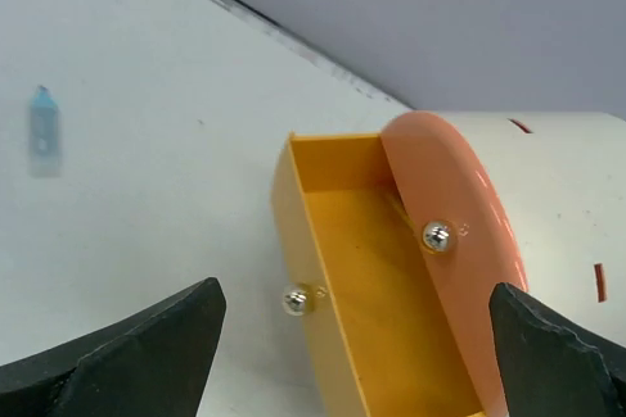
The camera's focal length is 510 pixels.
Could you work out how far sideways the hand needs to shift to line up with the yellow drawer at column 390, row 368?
0.015 m right
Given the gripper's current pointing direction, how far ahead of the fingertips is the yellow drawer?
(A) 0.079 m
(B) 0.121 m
(A) 0.079 m
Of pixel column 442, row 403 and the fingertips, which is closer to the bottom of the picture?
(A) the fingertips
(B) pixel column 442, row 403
(B) pixel column 442, row 403
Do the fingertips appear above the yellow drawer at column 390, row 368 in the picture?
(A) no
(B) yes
(B) yes
